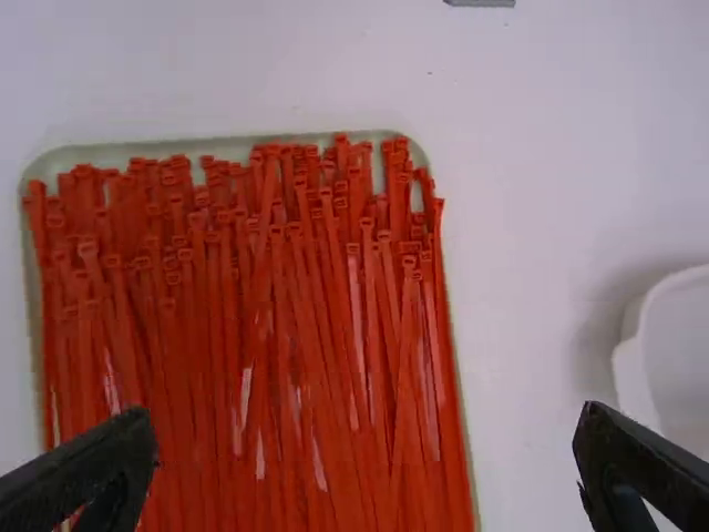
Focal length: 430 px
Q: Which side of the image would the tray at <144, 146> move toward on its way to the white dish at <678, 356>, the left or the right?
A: Right
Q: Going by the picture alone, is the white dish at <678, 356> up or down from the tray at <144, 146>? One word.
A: Down
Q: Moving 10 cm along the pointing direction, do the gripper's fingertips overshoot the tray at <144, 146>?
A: Nope
